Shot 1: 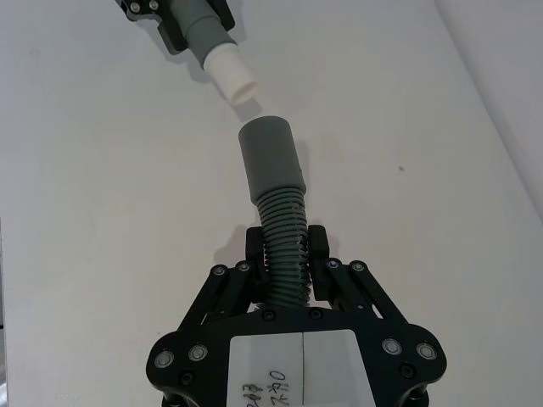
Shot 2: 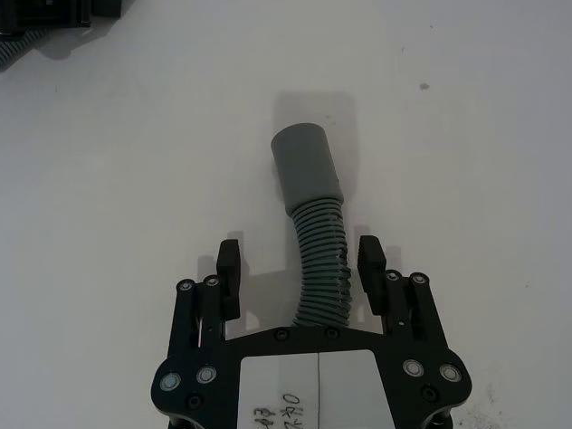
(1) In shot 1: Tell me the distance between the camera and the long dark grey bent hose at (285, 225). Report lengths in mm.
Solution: 160 millimeters
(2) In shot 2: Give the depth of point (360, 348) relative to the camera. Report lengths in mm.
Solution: 114 millimeters
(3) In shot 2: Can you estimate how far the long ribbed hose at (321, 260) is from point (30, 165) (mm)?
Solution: 164 millimeters
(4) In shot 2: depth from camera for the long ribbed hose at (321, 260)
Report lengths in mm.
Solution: 162 millimeters
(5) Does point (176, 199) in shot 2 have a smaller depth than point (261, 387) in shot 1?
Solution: No
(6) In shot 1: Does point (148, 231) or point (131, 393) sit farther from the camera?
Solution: Point (148, 231)
